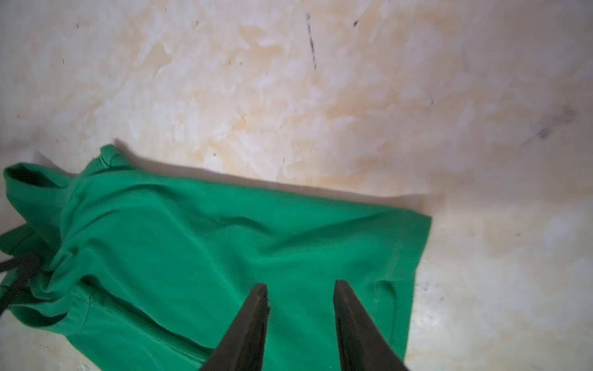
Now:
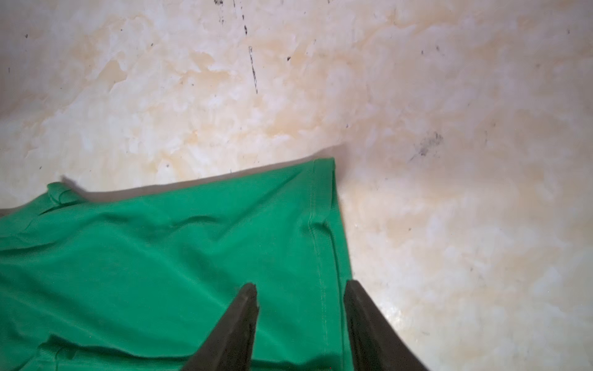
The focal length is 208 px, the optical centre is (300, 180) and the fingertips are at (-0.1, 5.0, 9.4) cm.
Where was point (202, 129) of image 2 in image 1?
[251, 113]
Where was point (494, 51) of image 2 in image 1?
out of view
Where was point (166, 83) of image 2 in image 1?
[212, 63]
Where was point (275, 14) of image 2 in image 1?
out of view
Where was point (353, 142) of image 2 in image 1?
[440, 122]
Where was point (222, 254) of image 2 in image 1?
[265, 268]
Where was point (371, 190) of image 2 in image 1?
[463, 184]
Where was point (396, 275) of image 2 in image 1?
[496, 291]
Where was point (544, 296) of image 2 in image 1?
out of view
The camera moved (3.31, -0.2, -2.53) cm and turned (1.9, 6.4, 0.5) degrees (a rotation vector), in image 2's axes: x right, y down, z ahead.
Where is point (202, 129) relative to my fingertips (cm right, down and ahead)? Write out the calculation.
Match in image 1: (251, 113)
Lens distortion: small
Corrected for the turn = (251, 113) rotated by (-1.9, -6.4, -0.5) degrees = (226, 119)
Disparity in x = 226 - 202 = 24 px
Pixels from centre = 226 - 300 = -74 px
Depth = (focal length * move right - pixels from centre * move ahead) / disparity = (208 * 3.31 - (-74) * (-2.53)) / 24 = (688.48 - 187.22) / 24 = 501.26 / 24 = 20.9 cm
Right of the camera ≈ -9.8 cm
Down from the camera ≈ -4.8 cm
Offset = (right, down, depth) - fingertips = (-9.8, -4.8, 20.9) - (-0.1, 5.0, 9.4) = (-9.7, -9.8, 11.5) cm
Between the fingers? no
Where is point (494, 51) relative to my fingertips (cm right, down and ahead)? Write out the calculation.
Match in image 1: out of view, so can't triangulate
Depth by eye ≈ 15.5 cm
Right of the camera ≈ 14.5 cm
Down from the camera ≈ -9.0 cm
Offset = (right, down, depth) - fingertips = (14.5, -9.0, 15.5) - (-0.1, 5.0, 9.4) = (14.6, -14.0, 6.1) cm
Between the fingers? no
